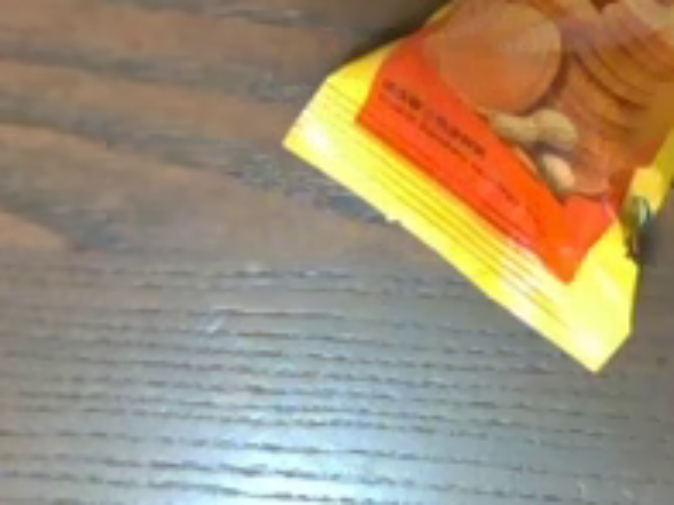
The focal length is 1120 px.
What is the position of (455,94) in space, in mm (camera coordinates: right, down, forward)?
(19, -25, 175)

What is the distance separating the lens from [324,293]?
0.206 meters

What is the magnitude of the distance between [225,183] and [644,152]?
3.08 inches

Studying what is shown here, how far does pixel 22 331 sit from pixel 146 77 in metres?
0.052

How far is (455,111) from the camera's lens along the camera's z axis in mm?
177

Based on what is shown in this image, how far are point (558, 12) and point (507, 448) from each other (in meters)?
0.082

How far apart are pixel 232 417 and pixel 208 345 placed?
0.55 inches

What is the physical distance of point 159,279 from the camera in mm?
211

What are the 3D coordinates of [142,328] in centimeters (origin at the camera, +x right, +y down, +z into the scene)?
(-3.4, 1.3, 21.3)

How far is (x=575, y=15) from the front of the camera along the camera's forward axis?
16.2cm

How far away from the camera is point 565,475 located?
202 mm

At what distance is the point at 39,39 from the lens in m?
0.208

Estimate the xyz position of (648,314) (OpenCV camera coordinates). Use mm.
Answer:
(56, 11, 195)

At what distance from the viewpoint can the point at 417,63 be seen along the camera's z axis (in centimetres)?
17.7

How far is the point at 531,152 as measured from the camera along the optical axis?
0.553 ft

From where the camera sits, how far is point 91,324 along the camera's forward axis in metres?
0.214
